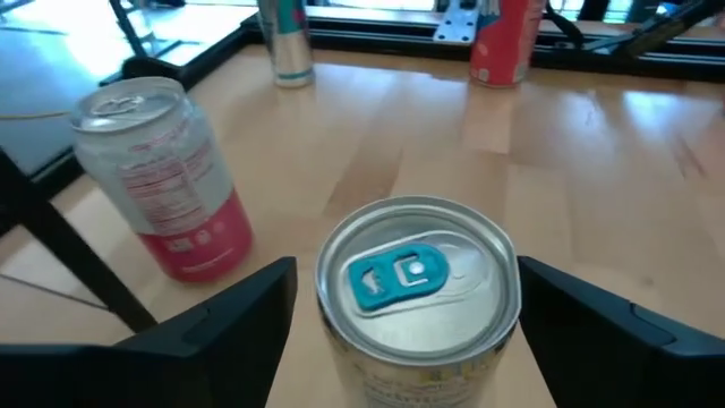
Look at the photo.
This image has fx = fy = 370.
If the red can located at (506, 26) gets towed away from the middle of the image, which side goes last, right or left? -> left
Tap the red can located at (506, 26) on its left side, camera view. Does the red can located at (506, 26) end up farther or closer, relative to the silver can located at (283, 16)? -> farther
